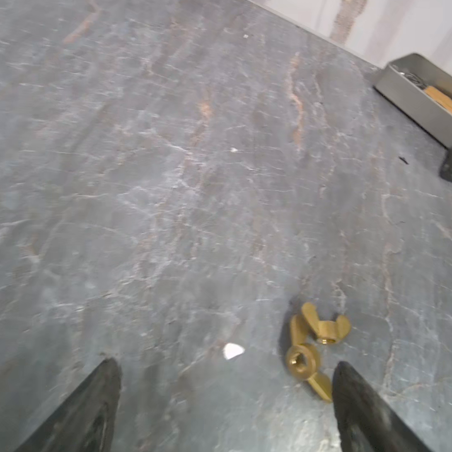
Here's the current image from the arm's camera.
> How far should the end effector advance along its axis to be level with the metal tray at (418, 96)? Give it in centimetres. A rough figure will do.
28 centimetres
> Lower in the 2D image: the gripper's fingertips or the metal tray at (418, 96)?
the gripper's fingertips
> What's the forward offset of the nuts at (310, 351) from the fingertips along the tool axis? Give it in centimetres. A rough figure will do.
5 centimetres
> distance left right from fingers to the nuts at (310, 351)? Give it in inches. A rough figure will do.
right: 2 inches
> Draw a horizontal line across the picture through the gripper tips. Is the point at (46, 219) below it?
no
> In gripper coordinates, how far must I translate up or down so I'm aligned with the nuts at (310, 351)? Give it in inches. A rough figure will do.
down: 2 inches
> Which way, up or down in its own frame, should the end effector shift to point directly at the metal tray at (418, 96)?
up
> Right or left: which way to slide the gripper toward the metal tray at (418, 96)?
right
